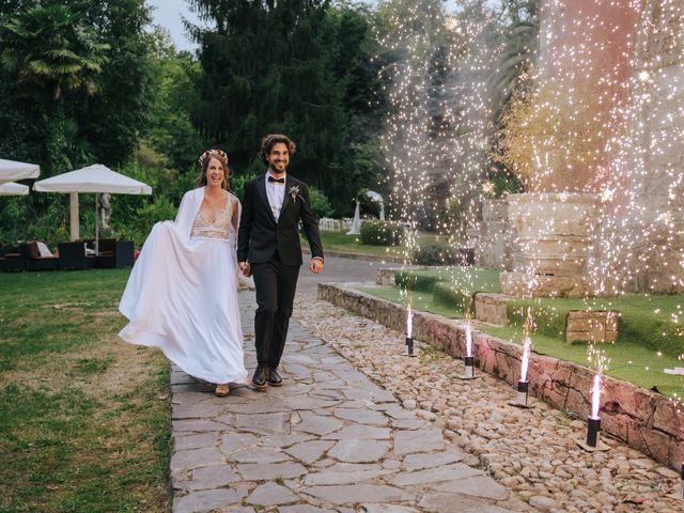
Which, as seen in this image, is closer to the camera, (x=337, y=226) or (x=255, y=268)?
(x=255, y=268)

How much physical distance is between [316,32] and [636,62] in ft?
87.1

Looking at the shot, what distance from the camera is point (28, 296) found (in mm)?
11844

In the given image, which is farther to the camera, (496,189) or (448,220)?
(448,220)

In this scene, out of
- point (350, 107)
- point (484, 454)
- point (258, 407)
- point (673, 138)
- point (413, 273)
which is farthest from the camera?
point (350, 107)

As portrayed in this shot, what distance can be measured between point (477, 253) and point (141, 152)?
120ft

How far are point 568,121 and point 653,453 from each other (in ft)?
16.4

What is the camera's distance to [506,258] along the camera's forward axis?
37.1ft

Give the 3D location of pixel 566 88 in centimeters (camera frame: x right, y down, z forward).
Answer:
(281, -210, 836)

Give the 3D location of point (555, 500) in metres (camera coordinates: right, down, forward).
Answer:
(1.08, 1.23, 3.38)

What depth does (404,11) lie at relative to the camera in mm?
34000

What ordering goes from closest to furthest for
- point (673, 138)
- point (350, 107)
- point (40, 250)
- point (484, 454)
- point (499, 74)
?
point (484, 454) < point (673, 138) < point (40, 250) < point (499, 74) < point (350, 107)

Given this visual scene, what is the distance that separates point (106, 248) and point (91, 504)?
628 inches

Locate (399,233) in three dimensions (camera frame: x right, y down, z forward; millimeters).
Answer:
(2357, -947, 27609)

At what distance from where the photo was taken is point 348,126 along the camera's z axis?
118 ft

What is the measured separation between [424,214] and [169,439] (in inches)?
1101

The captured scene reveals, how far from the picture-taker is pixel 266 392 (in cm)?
535

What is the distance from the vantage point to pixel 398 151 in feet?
106

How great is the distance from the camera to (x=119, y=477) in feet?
12.0

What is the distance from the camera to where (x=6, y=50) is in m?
25.7

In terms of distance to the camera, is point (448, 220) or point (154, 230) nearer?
point (154, 230)

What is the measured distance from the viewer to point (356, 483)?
3.49 m

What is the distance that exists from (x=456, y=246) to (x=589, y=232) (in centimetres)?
1117
